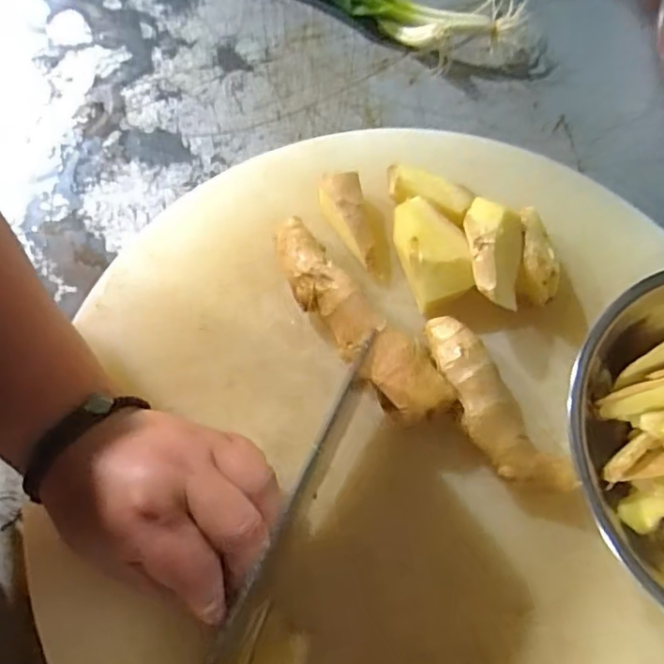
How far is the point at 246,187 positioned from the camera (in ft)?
1.236

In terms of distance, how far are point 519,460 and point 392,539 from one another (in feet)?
0.254

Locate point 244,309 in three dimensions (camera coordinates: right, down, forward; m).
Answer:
(-0.052, -0.013, 0.351)

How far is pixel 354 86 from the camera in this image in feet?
1.534

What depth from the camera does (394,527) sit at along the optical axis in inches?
12.13

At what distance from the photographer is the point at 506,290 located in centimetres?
32.5

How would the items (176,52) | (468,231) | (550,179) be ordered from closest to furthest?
(468,231) < (550,179) < (176,52)

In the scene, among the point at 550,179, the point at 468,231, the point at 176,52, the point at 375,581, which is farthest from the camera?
the point at 176,52

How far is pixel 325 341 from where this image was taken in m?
0.345

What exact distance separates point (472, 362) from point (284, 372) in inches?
4.13

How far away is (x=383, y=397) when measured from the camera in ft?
1.043

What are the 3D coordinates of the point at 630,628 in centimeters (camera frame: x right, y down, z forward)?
(15.1, 15.0, 30.0)

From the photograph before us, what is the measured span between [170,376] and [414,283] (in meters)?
0.147

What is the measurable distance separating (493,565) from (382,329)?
0.445 ft

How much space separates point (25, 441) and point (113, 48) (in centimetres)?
34.4

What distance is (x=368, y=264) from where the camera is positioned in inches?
13.95

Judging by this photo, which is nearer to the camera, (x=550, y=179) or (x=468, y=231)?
(x=468, y=231)

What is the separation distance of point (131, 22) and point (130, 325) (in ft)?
0.944

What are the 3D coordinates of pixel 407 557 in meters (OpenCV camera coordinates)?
(0.039, 0.115, 0.303)

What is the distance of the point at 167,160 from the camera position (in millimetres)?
440

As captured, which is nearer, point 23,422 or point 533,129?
point 23,422

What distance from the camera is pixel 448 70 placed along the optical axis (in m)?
0.473

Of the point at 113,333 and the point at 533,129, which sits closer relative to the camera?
the point at 113,333
